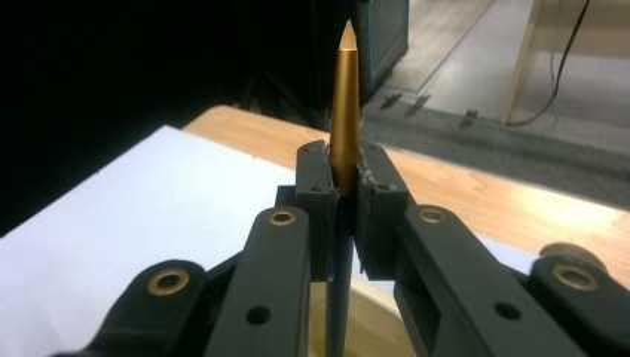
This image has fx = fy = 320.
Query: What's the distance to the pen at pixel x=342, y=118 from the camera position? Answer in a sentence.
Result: The z-distance from the camera to the pen at pixel x=342, y=118 is 98 millimeters.
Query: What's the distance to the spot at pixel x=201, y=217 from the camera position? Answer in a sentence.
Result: The z-distance from the camera to the spot at pixel x=201, y=217 is 361 millimeters.
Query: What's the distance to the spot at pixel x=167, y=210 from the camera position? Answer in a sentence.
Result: The z-distance from the camera to the spot at pixel x=167, y=210 is 378 millimeters.
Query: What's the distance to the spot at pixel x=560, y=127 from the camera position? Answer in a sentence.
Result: The z-distance from the camera to the spot at pixel x=560, y=127 is 1351 millimeters.
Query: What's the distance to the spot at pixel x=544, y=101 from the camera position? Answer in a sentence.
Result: The z-distance from the camera to the spot at pixel x=544, y=101 is 1488 millimeters.
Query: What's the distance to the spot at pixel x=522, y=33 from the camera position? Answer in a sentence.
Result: The z-distance from the camera to the spot at pixel x=522, y=33 is 2001 millimeters.
